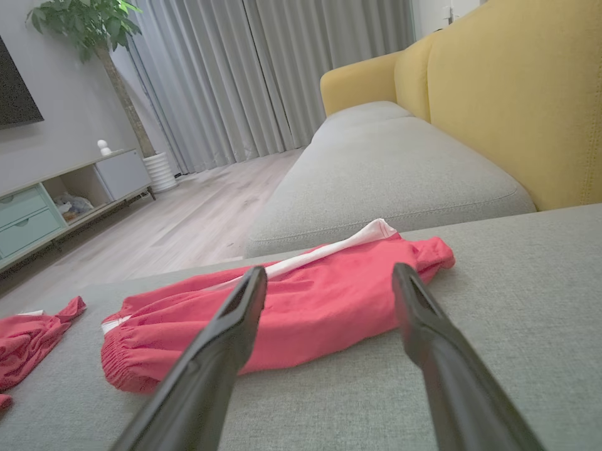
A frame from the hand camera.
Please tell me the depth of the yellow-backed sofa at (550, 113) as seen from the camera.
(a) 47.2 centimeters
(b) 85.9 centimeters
a
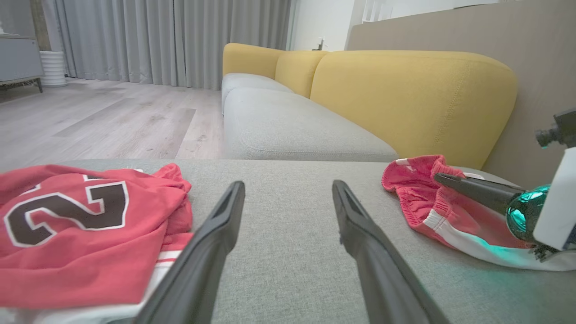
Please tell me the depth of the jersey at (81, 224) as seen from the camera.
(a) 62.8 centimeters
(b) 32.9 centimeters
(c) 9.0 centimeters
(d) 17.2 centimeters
d
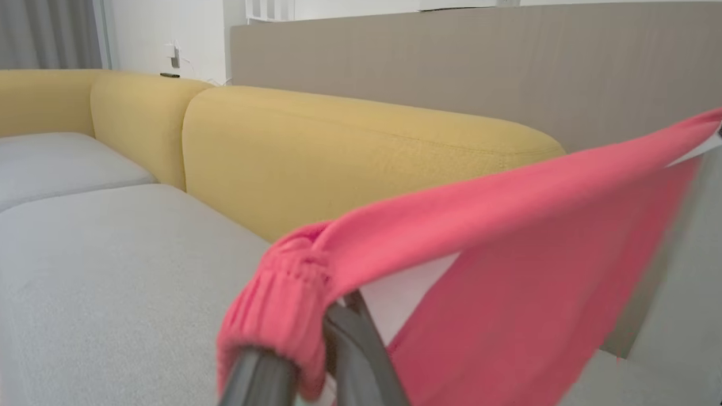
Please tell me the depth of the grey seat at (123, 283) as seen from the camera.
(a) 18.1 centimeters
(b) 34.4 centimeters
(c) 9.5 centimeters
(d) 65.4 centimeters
d
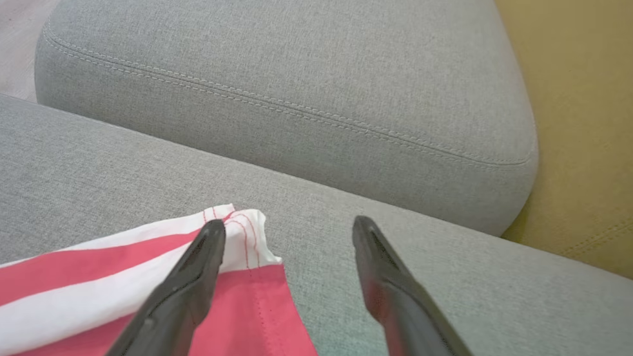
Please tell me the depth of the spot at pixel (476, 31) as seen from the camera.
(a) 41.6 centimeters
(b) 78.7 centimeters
a
